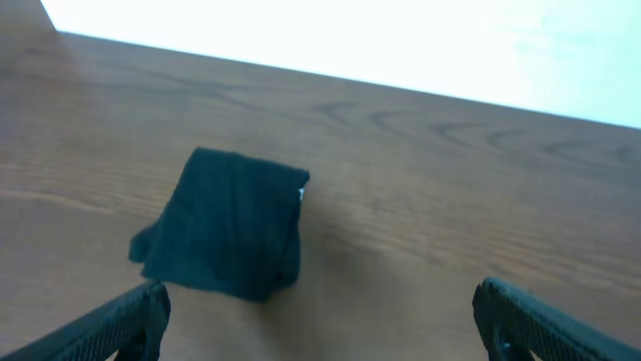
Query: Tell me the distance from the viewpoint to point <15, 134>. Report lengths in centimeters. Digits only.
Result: 44.0
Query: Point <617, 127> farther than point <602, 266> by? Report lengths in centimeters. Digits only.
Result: 18.4
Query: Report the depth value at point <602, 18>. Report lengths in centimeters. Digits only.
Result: 46.8
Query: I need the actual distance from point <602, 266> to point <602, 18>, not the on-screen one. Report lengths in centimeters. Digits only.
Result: 35.3
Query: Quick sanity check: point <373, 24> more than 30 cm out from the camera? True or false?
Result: True.
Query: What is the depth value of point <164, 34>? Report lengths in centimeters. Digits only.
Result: 57.2
